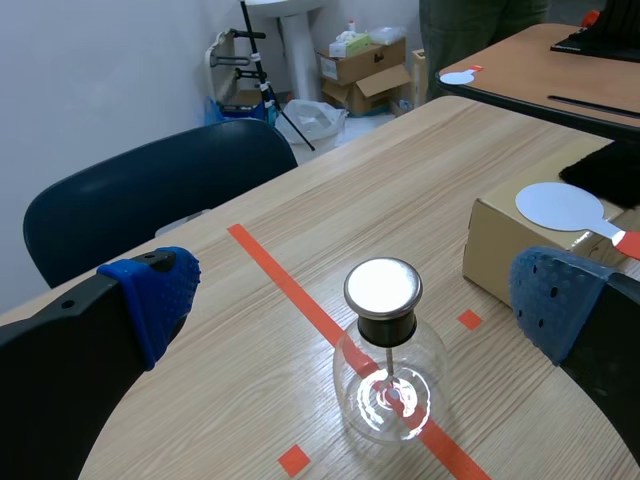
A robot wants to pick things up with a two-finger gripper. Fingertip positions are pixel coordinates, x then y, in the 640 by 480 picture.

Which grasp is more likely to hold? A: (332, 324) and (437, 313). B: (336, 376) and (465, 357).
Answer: A

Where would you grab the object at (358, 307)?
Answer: [[333, 314], [436, 311]]

